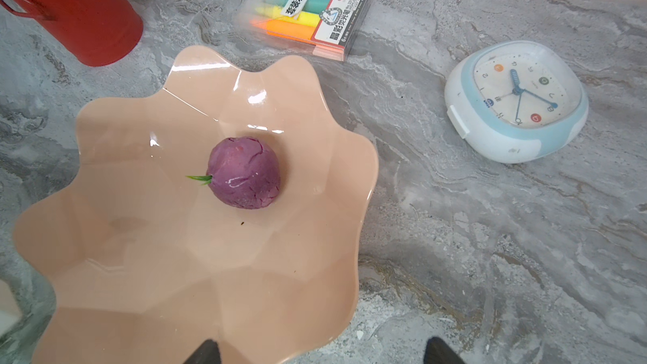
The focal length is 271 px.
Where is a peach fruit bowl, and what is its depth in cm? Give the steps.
Location: (128, 339)
Edge pixels: (31, 206), (357, 258)
Apparent span = √((357 - 31)² + (258 - 206)²) = 330 px
Actual span ≈ 23.7 cm
Depth = focal length × actual span / apparent span = 271 × 23.7 / 330 = 19.5 cm
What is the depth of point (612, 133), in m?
0.240
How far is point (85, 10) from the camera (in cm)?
28.5
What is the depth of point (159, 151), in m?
0.248
